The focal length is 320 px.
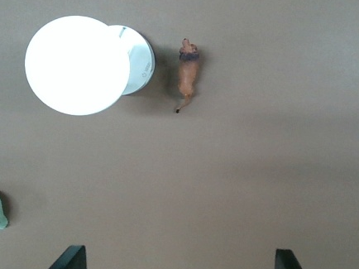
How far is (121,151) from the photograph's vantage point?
628 mm

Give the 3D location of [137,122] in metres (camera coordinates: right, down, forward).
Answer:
(-0.078, -0.023, 0.616)

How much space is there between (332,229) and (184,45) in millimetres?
469

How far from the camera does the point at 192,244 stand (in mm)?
654

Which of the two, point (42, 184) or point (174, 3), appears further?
point (42, 184)

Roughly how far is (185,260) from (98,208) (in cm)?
20.9

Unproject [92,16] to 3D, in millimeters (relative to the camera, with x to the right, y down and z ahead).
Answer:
(-154, -208, 585)

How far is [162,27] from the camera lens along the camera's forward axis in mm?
582

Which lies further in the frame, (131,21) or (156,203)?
(156,203)

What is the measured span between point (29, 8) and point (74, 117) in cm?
20.5

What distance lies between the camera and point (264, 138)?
1.992 ft

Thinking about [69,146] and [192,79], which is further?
[69,146]

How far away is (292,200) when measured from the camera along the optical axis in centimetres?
62.6

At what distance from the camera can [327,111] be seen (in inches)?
23.28

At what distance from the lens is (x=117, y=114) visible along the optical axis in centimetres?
61.6

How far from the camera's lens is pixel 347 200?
0.620m

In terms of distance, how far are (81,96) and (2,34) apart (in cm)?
32.9
